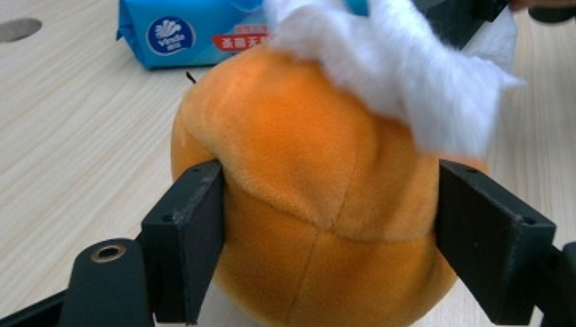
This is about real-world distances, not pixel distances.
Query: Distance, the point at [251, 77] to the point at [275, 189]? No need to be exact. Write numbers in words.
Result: Three centimetres
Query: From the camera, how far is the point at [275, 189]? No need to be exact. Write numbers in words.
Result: Eight centimetres
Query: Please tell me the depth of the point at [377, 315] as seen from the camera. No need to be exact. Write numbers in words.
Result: Nine centimetres
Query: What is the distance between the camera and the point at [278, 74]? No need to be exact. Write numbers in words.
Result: Nine centimetres
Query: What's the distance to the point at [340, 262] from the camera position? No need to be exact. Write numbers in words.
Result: Eight centimetres
